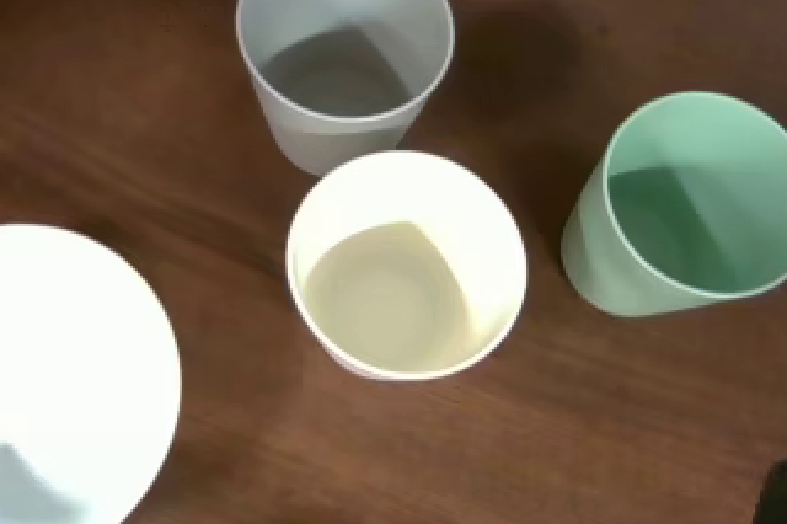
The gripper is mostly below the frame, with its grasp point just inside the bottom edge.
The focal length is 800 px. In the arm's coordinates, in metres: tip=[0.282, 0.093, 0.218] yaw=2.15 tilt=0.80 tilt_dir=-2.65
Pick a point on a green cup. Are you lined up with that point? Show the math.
Green cup: at (689, 234)
Going straight down, the gripper lands at: (328, 506)
Error right in the picture ≈ 0.154 m
Error up in the picture ≈ 0.113 m
Picture right, in the arm's axes = (cos(yaw), sin(yaw)) = (cos(2.15), sin(2.15)) = (-0.547, 0.837)
Picture up, in the arm's axes = (-sin(yaw), cos(yaw)) = (-0.837, -0.547)
Move = error right × picture right + error up × picture up = 0.154 × (-0.547, 0.837) + 0.113 × (-0.837, -0.547) = (-0.179, 0.067) m
New position = tip + move = (0.282, 0.093) + (-0.179, 0.067) = (0.103, 0.160) m
Length of the move = √((-0.179)² + 0.067²) = 0.191 m
Lined up (within 0.02 m)? 0.191 ≥ 0.02, so no
